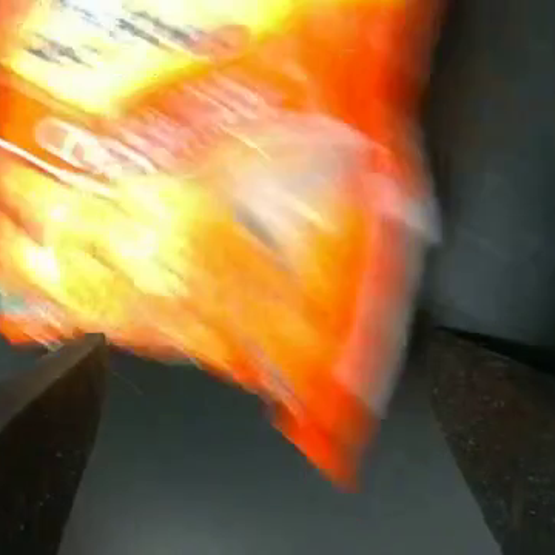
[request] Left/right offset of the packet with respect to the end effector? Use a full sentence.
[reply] To line the gripper up with the packet, it needs to move 0.015 meters to the left.
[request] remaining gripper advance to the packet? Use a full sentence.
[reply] The remaining forward travel before the fingers are even with the packet is 0.011 meters.
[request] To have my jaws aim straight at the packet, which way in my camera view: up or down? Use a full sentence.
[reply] In my own camera frame, to point at the packet I have to go up.
